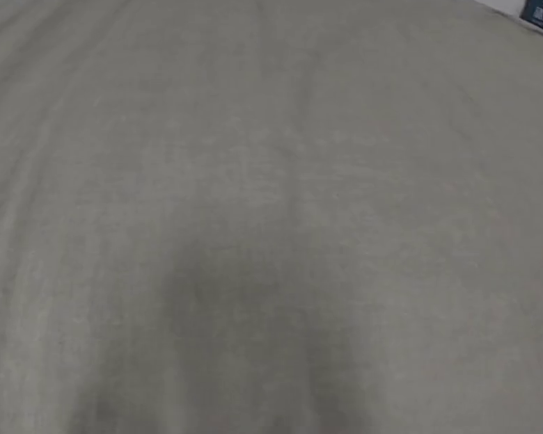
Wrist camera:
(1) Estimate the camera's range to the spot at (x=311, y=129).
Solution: I'd say 22.1 centimetres.
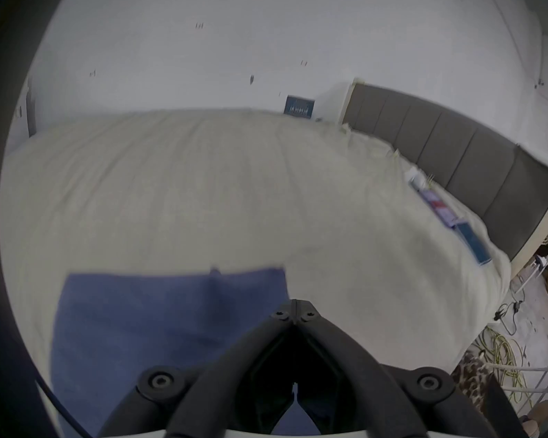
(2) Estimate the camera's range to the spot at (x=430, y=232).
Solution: I'd say 33.0 centimetres.
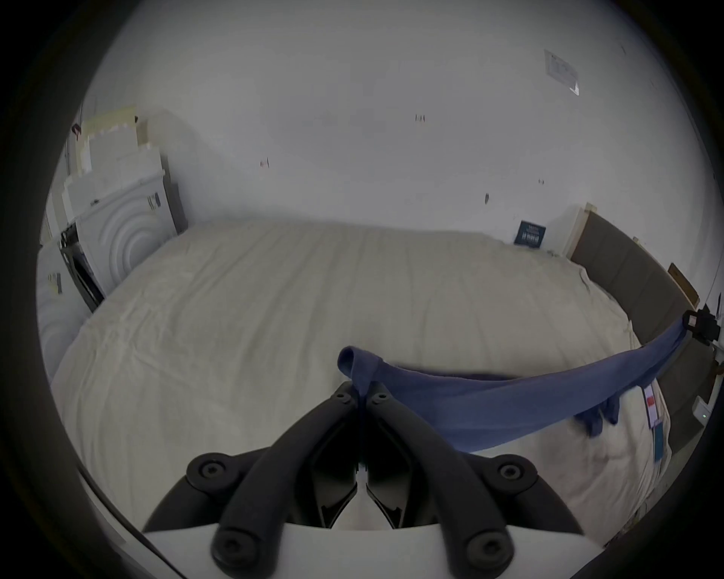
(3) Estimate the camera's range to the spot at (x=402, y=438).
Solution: I'd say 6.3 centimetres.
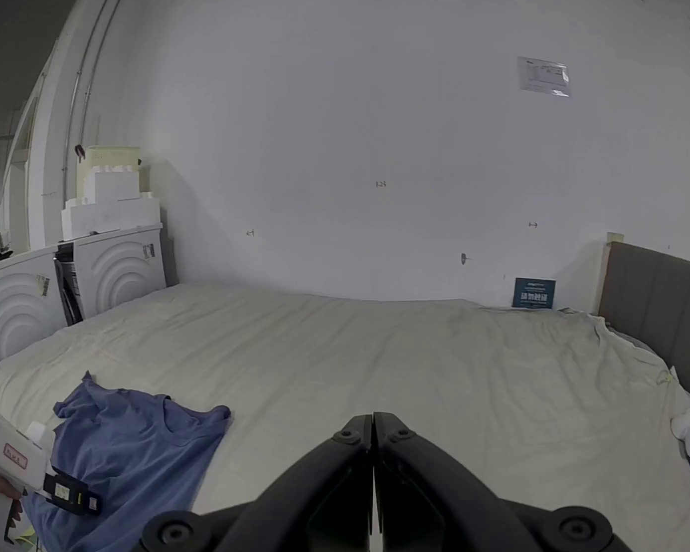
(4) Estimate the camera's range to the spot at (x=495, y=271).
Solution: I'd say 100.0 centimetres.
